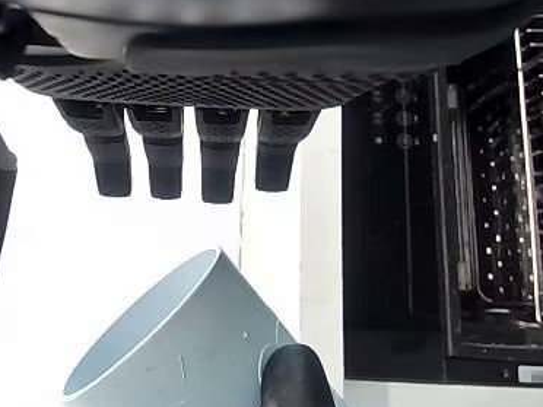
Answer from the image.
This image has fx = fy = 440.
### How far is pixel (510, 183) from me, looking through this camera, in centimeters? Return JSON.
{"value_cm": 54.7}

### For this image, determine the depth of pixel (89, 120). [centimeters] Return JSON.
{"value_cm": 12.2}

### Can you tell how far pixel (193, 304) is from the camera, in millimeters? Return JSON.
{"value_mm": 149}

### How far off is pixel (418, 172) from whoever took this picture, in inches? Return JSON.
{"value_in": 18.2}

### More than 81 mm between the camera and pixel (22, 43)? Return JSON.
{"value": false}

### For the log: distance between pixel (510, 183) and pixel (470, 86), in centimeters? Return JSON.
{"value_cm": 12.0}

